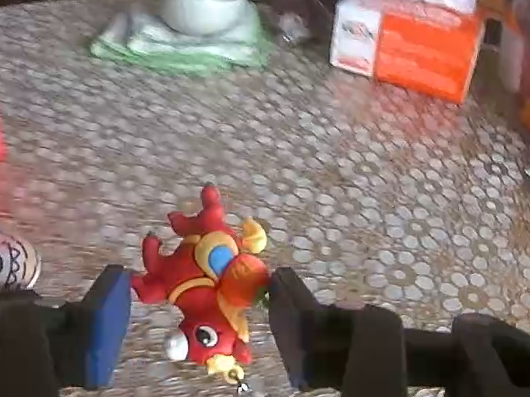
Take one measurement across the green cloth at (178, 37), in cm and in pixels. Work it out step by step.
Real span ≈ 17.4 cm
Opposite edges: (99, 34), (271, 41)
Apparent span = sqrt((271 - 99)^2 + (41 - 34)^2) = 172 px
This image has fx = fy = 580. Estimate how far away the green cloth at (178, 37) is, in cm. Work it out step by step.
Distance from the camera = focal length * real span / apparent span = 580 * 17.4 / 172 = 58.7 cm
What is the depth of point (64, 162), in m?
0.43
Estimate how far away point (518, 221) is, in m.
0.37
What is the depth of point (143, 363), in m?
0.29
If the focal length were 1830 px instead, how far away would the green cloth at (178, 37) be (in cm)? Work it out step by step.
Distance from the camera = focal length * real span / apparent span = 1830 * 17.4 / 172 = 185.1 cm
